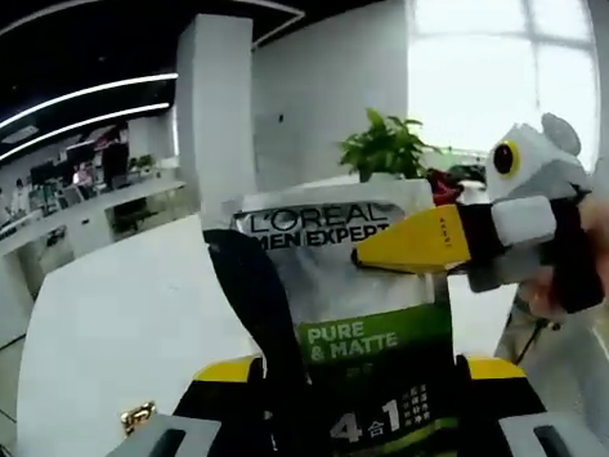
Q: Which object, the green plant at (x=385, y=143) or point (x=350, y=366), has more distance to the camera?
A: the green plant at (x=385, y=143)
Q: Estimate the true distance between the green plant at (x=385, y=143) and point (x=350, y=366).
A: 40.0 inches
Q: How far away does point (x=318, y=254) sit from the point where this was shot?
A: 4.3 inches
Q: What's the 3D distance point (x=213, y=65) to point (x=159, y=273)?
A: 99.8 inches
